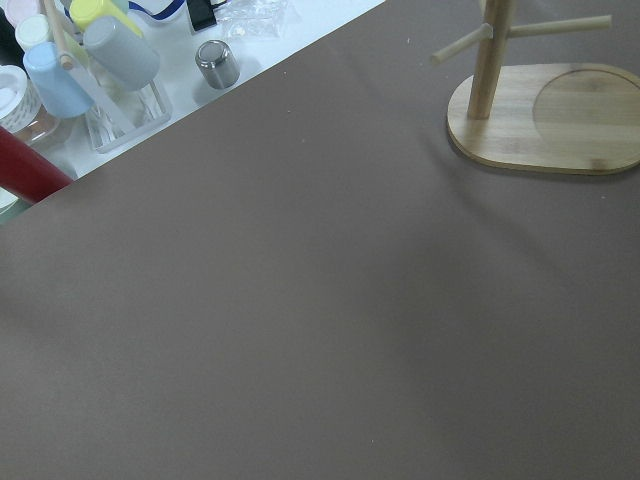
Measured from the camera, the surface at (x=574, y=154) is 48.4 centimeters away.
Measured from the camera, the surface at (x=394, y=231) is 49.7 centimeters away.
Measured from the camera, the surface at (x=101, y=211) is 57.9 centimeters away.
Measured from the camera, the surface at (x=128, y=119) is 71.5 centimeters away.
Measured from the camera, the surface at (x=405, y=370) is 44.2 centimeters away.
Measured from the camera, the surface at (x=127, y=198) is 57.9 centimeters away.
